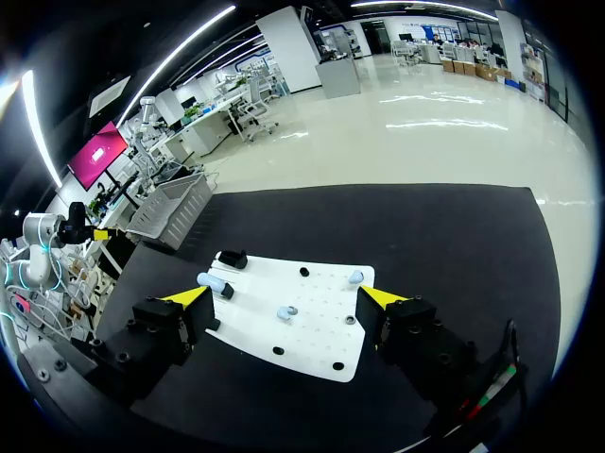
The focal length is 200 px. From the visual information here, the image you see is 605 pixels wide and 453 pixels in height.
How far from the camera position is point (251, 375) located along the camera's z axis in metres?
0.211

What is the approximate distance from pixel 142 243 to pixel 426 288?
0.841 meters

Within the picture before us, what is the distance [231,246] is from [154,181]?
253.3 cm

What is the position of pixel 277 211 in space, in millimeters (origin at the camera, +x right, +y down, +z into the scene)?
(-29, -18, 417)

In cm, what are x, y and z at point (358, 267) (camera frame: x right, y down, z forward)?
(9.4, 6.6, 26.4)

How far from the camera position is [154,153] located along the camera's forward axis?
340.2 centimetres

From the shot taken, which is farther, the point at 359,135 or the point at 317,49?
the point at 317,49

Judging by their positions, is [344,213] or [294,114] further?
[294,114]

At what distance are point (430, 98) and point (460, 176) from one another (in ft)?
6.907

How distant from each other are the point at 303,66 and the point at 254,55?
2.004m

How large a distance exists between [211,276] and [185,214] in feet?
0.907

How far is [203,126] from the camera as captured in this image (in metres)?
3.449

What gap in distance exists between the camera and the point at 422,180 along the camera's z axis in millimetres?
1269

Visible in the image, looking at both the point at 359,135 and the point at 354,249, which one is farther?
the point at 359,135

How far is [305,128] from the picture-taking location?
2.649m

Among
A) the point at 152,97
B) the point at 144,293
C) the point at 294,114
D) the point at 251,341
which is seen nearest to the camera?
the point at 251,341

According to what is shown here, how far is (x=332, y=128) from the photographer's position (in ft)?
7.773

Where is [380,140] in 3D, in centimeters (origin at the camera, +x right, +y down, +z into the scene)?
(92.9, -84.0, 182.2)

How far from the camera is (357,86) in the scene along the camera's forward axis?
9.786ft

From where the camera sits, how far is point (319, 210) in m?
0.373

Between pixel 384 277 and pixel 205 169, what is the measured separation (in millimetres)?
3426

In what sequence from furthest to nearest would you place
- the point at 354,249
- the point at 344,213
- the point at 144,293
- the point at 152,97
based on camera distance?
the point at 152,97 > the point at 144,293 > the point at 344,213 > the point at 354,249

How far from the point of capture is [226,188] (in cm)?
232.3
